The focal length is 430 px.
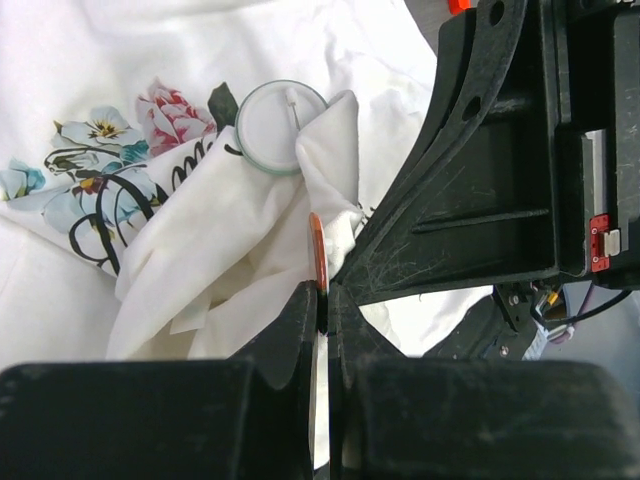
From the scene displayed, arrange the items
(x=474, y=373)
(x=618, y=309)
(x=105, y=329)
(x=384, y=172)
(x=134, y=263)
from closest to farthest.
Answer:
(x=474, y=373)
(x=134, y=263)
(x=105, y=329)
(x=384, y=172)
(x=618, y=309)

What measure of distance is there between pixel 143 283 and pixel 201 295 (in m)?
0.02

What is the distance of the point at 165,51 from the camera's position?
0.26 meters

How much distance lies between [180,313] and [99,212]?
0.194 feet

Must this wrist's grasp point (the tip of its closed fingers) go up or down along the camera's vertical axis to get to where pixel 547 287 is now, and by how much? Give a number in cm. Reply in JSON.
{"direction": "down", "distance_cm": 3.6}

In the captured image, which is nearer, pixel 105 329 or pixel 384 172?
pixel 105 329

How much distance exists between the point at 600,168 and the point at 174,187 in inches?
6.91

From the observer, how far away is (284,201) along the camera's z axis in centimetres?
18.8

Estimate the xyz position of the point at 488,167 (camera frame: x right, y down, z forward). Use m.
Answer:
(0.061, -0.026, 0.156)

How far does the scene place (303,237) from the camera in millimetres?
174

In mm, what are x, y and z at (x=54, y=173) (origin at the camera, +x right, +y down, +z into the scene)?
(-126, -31, 205)

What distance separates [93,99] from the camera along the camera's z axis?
0.737 ft

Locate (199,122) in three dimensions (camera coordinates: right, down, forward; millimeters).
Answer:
(-75, -73, 271)

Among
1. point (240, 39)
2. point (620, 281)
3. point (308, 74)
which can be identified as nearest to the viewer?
point (240, 39)

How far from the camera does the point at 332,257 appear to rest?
15.3cm

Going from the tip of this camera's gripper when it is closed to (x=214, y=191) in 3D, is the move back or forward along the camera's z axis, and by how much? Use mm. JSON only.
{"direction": "forward", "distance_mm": 42}

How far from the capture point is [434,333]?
0.36 meters

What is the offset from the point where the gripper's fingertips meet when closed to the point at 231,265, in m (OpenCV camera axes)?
(-0.039, -0.007, 0.042)

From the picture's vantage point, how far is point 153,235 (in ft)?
0.61

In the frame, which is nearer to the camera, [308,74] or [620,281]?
[308,74]

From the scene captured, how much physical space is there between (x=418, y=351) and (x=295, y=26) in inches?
10.95

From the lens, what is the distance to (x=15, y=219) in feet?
0.62

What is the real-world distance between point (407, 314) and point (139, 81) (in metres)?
0.25

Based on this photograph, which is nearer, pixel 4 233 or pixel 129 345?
pixel 129 345

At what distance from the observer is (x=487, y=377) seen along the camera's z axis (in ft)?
0.11

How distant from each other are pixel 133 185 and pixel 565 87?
0.18 m

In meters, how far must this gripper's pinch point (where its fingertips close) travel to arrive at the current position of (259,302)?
0.03
